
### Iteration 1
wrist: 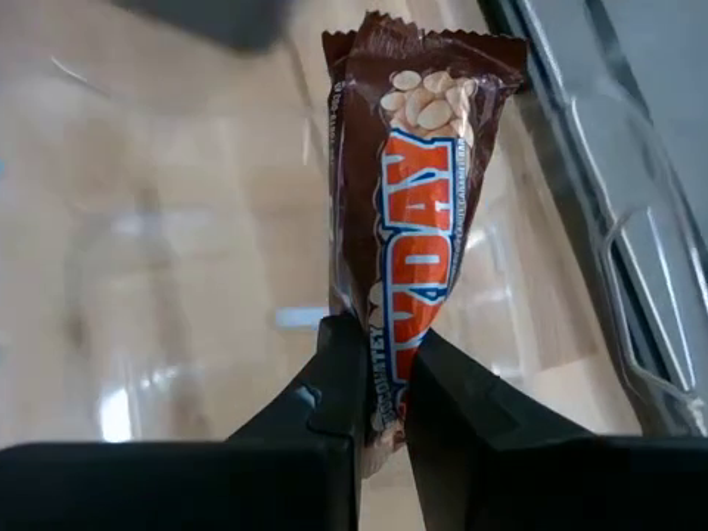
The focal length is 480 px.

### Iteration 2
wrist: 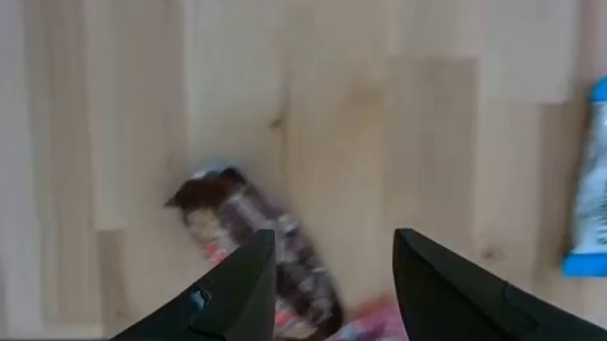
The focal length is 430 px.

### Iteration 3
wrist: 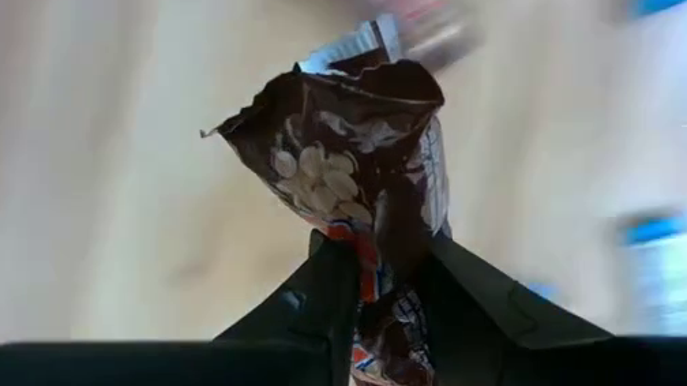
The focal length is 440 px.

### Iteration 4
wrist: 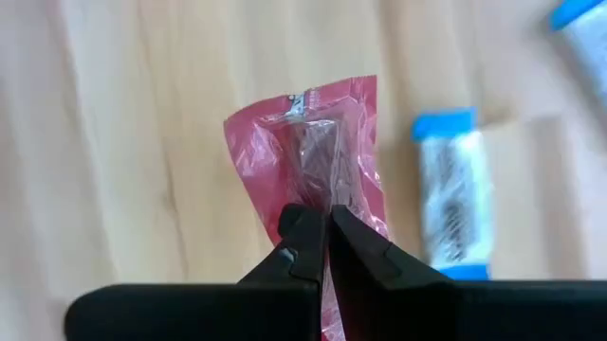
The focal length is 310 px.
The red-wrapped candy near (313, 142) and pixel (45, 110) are 7 inches apart.
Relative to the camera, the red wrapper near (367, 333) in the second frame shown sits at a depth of 8 inches.
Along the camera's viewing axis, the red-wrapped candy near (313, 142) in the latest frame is 4 inches out.
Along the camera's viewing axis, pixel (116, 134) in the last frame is 7 inches out.
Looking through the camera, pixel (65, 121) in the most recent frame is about 7 inches away.
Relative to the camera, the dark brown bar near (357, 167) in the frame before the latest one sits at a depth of 3 inches.
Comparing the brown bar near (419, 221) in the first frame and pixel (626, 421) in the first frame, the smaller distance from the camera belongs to the brown bar near (419, 221) in the first frame.
